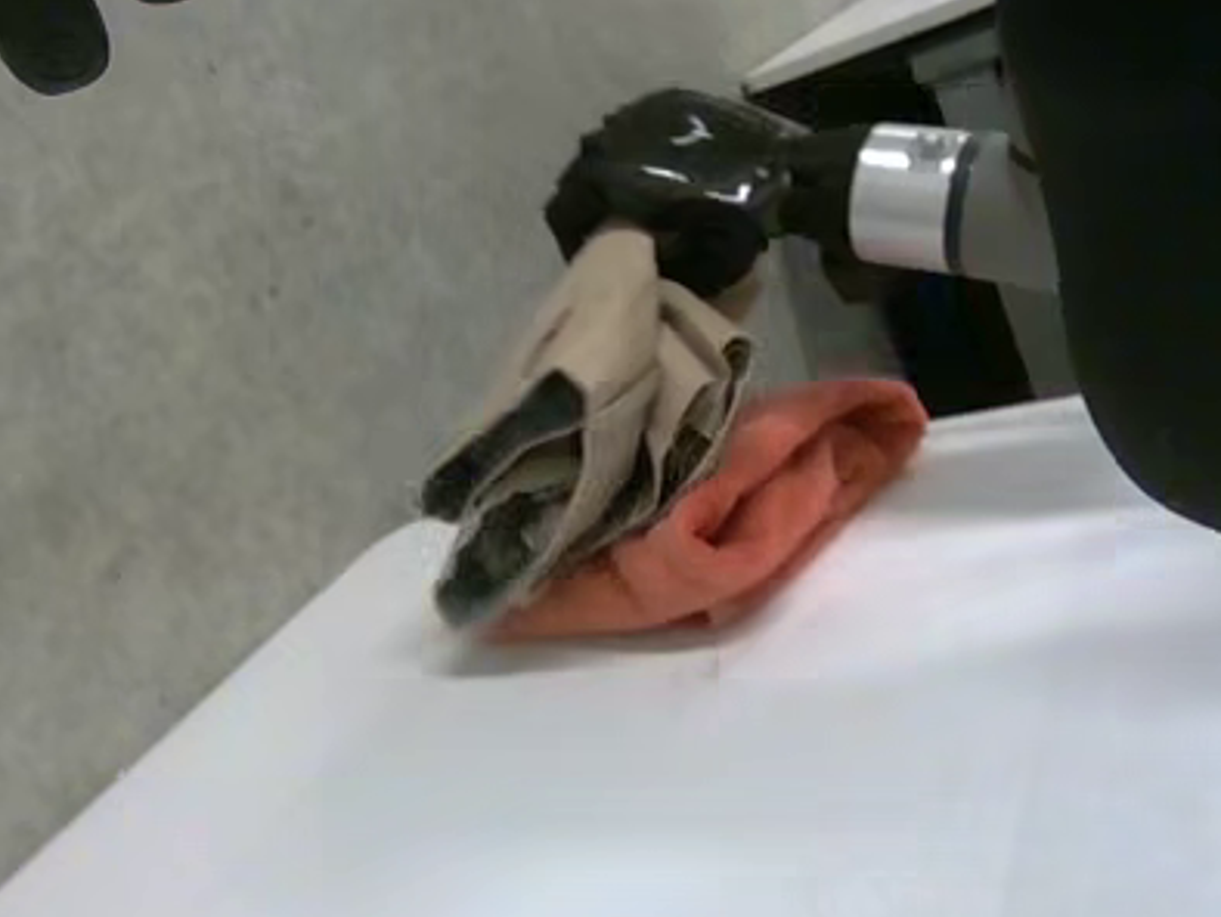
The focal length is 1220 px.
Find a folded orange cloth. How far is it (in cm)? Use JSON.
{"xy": [770, 500], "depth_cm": 58.7}
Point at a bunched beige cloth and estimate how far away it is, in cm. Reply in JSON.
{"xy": [584, 429], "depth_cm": 54.5}
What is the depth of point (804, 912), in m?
0.399
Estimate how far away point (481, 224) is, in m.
1.161
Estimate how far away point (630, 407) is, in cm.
54.4
